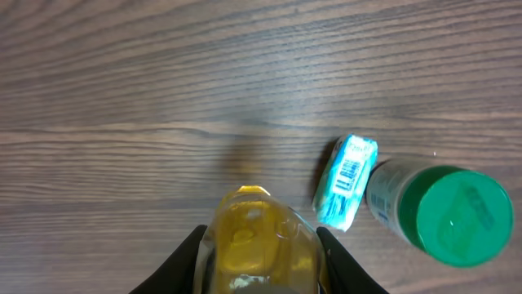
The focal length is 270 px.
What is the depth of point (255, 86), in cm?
25.0
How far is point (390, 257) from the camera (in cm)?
26.1
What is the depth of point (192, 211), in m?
0.25
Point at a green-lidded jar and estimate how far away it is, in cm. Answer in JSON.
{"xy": [441, 204], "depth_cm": 17.3}
